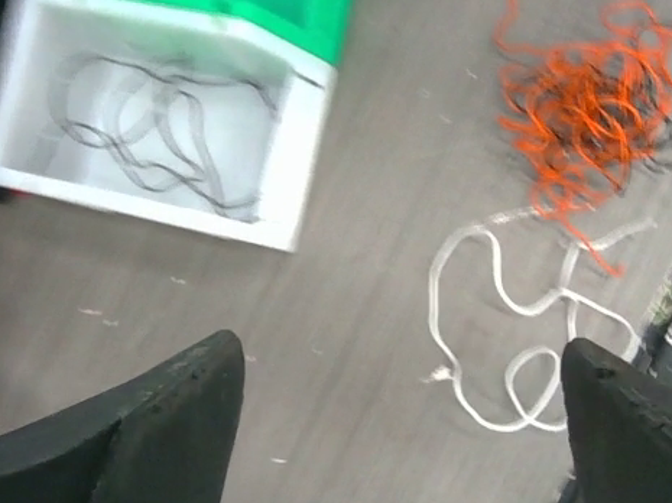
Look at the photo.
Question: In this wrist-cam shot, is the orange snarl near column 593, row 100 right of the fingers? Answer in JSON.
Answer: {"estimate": true}

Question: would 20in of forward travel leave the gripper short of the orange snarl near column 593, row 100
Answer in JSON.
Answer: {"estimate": false}

